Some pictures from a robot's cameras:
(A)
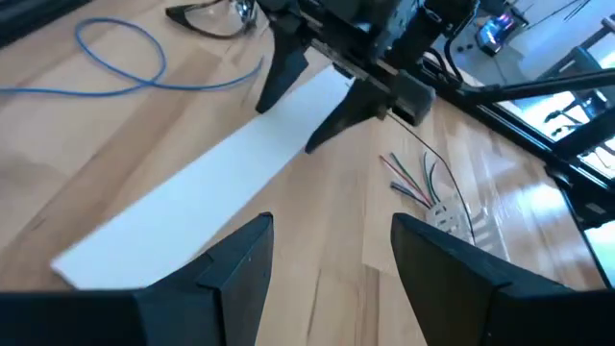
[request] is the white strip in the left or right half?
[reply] Left
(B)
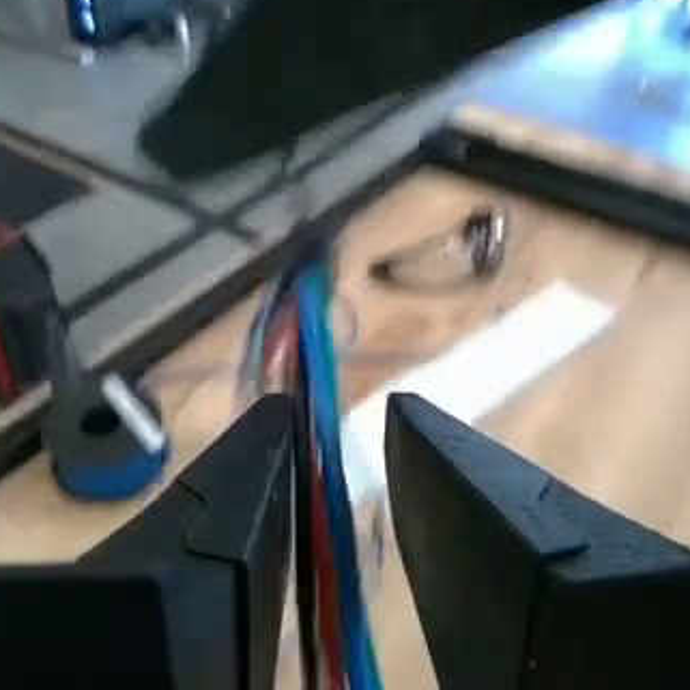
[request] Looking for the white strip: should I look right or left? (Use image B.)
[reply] Right
